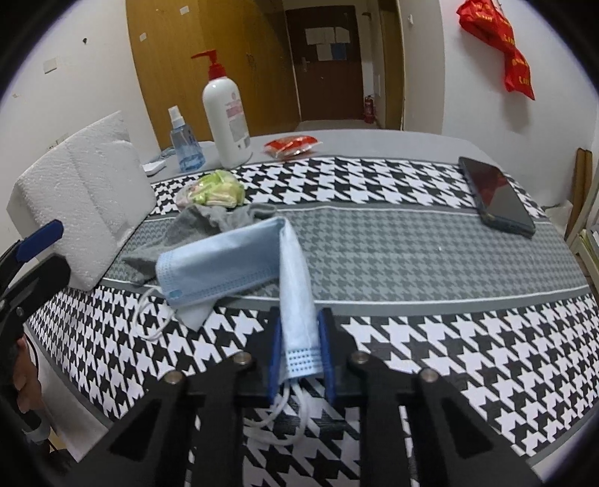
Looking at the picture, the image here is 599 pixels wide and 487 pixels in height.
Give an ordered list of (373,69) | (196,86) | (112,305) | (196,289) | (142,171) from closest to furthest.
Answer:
(196,289), (112,305), (142,171), (196,86), (373,69)

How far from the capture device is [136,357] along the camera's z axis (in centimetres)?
12.8

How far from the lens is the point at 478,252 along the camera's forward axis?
0.155 meters

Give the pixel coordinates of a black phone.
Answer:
(493, 195)

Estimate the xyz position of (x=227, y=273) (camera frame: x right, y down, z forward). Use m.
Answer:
(-0.046, 0.012, 0.139)

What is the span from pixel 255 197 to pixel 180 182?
0.185m

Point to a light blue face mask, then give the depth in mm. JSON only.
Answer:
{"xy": [240, 262], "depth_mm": 139}

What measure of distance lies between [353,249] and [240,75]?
181.8 centimetres

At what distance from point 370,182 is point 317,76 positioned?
3.706m

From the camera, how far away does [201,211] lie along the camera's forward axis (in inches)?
7.61

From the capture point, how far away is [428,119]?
1065 millimetres

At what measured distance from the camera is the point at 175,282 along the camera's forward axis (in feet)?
0.417

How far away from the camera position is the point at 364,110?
2969mm

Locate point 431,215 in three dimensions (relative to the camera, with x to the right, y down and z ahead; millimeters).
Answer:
(127, -37, 195)

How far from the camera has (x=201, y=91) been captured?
104.8 centimetres

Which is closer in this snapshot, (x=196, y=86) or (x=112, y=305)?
(x=112, y=305)

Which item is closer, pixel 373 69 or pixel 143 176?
pixel 143 176

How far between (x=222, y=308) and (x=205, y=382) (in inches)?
3.65

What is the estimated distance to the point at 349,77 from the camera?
271.1 centimetres
